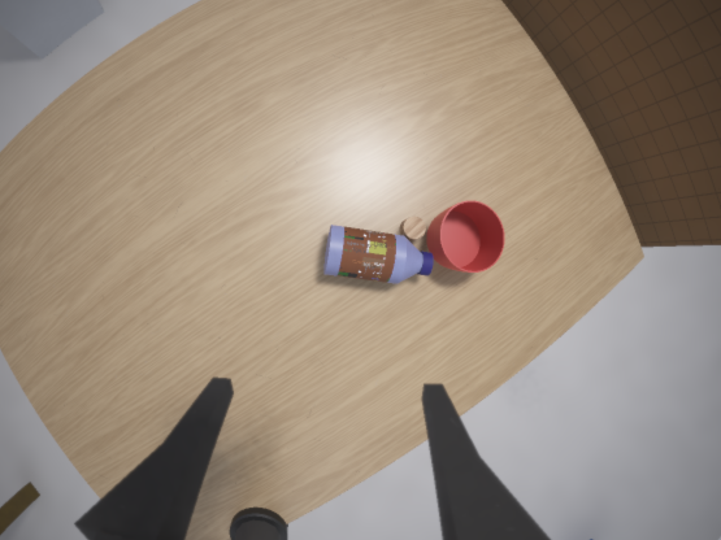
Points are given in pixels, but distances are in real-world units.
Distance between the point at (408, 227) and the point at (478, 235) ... 111 mm
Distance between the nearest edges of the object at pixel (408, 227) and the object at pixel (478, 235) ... 7 mm
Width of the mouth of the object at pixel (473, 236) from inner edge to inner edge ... 86 mm
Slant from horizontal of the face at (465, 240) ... 0 degrees
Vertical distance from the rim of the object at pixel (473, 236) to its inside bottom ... 60 mm
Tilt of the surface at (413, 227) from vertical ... 89 degrees
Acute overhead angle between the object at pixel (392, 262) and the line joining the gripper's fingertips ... 7 degrees
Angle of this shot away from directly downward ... 9 degrees
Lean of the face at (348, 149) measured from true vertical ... 90 degrees
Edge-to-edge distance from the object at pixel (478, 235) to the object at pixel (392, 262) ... 6 mm
